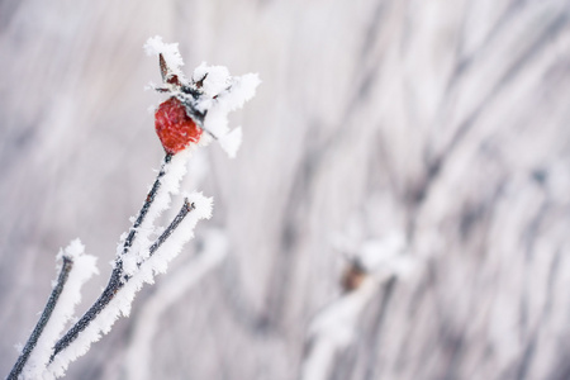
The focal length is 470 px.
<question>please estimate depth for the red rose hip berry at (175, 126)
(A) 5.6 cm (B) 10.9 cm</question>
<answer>B</answer>
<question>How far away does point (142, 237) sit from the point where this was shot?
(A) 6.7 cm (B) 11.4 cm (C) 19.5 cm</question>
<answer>B</answer>
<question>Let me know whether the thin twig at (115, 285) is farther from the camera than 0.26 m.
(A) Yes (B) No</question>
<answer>B</answer>
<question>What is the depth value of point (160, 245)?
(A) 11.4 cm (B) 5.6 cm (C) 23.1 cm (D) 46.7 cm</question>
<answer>A</answer>
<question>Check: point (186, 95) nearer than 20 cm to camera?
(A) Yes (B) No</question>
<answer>A</answer>
